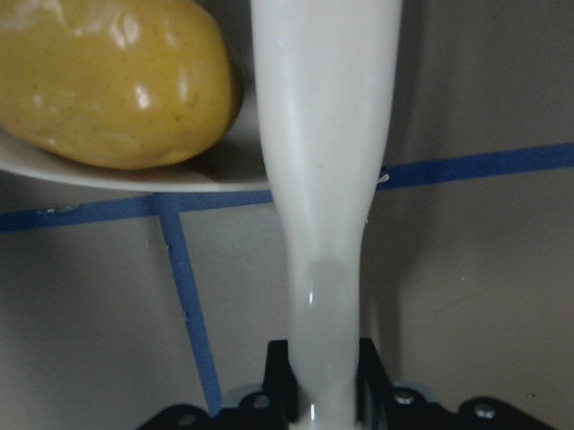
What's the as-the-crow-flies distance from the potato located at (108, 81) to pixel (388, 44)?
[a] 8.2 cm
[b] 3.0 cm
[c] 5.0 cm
[a]
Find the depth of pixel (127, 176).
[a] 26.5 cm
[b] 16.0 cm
[b]
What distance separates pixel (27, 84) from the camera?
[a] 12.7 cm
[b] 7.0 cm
[a]
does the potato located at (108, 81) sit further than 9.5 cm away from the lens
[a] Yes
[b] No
[a]
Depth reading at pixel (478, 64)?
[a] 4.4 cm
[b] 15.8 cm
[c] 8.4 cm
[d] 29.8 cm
[b]
